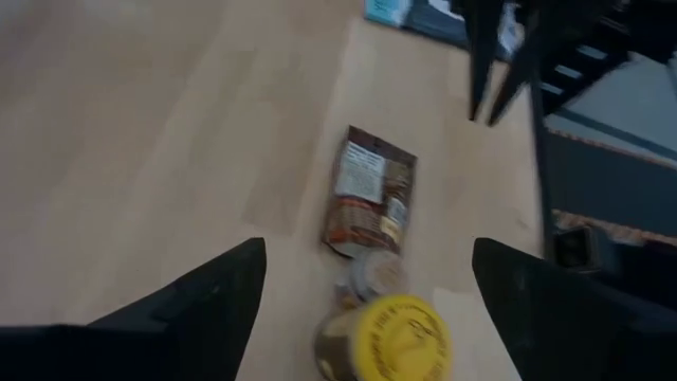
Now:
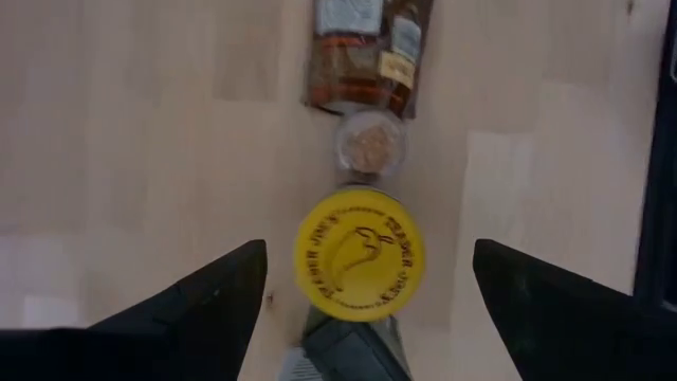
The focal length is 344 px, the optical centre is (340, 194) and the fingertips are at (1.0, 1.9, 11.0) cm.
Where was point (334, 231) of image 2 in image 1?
[394, 320]
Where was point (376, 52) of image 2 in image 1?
[377, 215]
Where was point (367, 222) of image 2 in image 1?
[415, 316]
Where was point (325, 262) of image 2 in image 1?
[386, 345]
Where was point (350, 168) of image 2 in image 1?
[364, 292]
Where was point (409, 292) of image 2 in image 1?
[442, 379]
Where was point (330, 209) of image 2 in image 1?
[388, 304]
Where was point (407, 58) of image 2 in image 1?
[398, 225]
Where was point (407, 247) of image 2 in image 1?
[441, 339]
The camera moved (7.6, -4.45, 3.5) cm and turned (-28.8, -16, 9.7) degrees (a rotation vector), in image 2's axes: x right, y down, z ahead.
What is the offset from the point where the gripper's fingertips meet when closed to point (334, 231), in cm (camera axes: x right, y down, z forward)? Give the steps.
In image 1: (394, 320)
Lens distortion: small
With the camera's turn undone = (394, 320) rotated by (28.8, 16, -9.7) degrees = (503, 124)
Parallax in x = 503 − 334 = 169 px
Pixels from centre = 503 − 340 = 163 px
Depth = (focal length × move right − pixels from centre × move ahead) / parallax = (344 × 7.6 − 163 × 3.5) / 169 = (2614.4 − 570.5) / 169 = 2043.9 / 169 = 12.1 cm
Right of the camera = (x − centre x) × depth / focal length = (334 − 340) × 12.1 / 344 = -0.2 cm
Down from the camera = (y − centre y) × depth / focal length = (231 − 194) × 12.1 / 344 = 1.3 cm
From the fingertips = (right, down, depth) − fingertips = (-0.2, 1.3, 12.1) − (1.0, 1.9, 11.0) = (-1.2, -0.6, 1.1) cm
Between the fingers? maybe
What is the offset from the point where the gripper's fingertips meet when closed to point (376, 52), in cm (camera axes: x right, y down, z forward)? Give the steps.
In image 1: (377, 215)
Lens distortion: small
With the camera's turn undone = (377, 215) rotated by (28.8, 16, -9.7) degrees = (479, 7)
Parallax in x = 479 − 376 = 103 px
Pixels from centre = 479 − 340 = 139 px
Depth = (focal length × move right − pixels from centre × move ahead) / parallax = (344 × 7.6 − 139 × 3.5) / 103 = (2614.4 − 486.5) / 103 = 2127.9 / 103 = 20.7 cm
Right of the camera = (x − centre x) × depth / focal length = (376 − 340) × 20.7 / 344 = 2.2 cm
Down from the camera = (y − centre y) × depth / focal length = (52 − 194) × 20.7 / 344 = -8.5 cm
From the fingertips = (right, down, depth) − fingertips = (2.2, -8.5, 20.7) − (1.0, 1.9, 11.0) = (1.2, -10.4, 9.7) cm
Between the fingers? no
